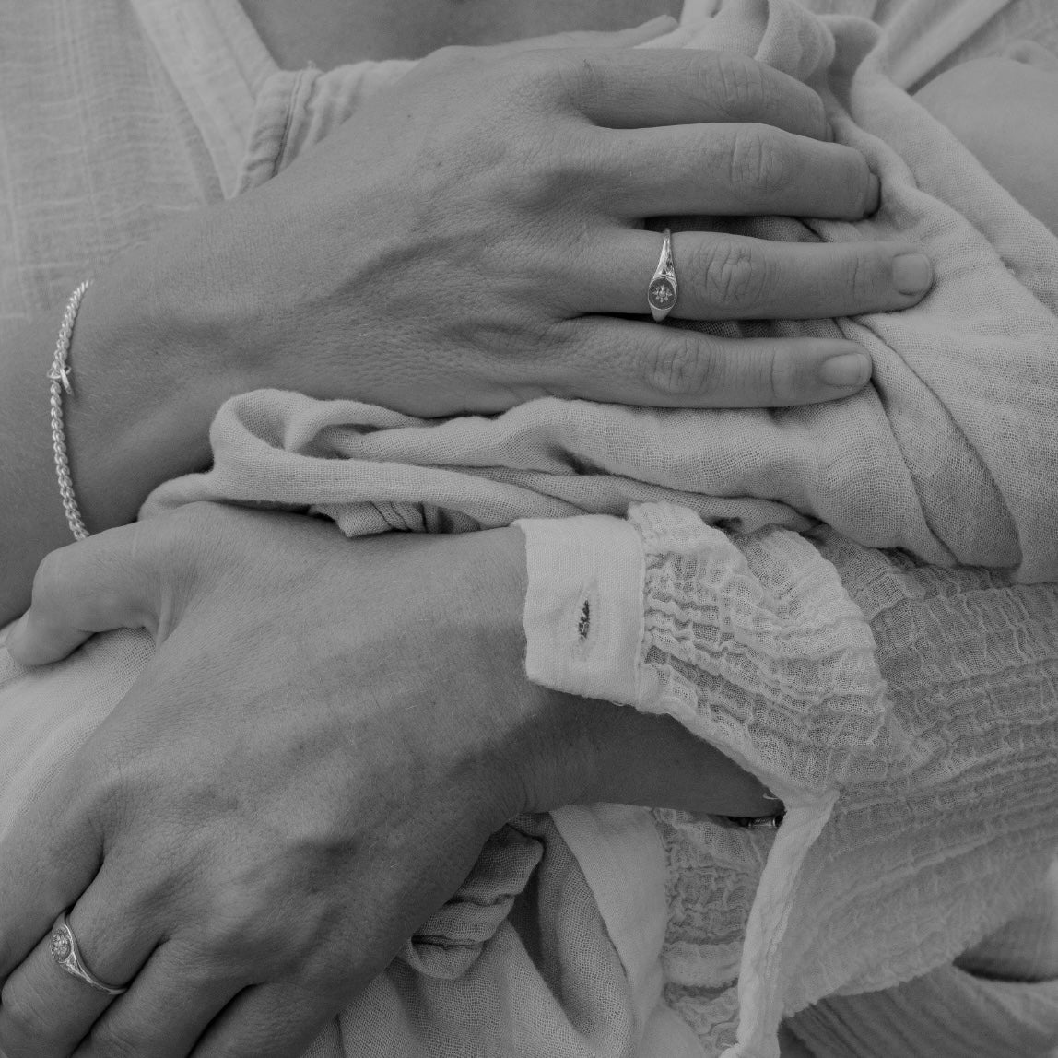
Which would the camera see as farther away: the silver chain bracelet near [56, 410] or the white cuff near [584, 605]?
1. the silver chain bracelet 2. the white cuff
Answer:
1
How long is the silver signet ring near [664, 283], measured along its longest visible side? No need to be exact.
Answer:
2 cm.
